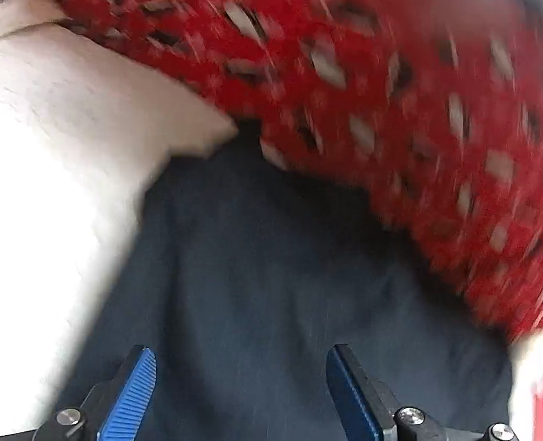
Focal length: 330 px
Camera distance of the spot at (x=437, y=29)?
22.8 cm
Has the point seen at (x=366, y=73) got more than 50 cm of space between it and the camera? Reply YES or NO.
NO
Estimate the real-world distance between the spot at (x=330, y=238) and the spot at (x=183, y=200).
12.5 cm
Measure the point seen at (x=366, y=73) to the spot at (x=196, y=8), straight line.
16.5 cm
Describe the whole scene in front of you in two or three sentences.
A dark, nearly black cloth fills the middle of the view, with a pale surface to its left. Behind it and to the right is a red fabric printed with dark and light shapes. Two gripper fingers with blue inner faces show at the bottom edge, and the image is somewhat blurry.
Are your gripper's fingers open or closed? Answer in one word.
Open
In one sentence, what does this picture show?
It shows a dark cloth lying between a pale surface and a red patterned fabric, with your gripper's two fingers at the bottom of the view.
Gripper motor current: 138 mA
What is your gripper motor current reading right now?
138 mA
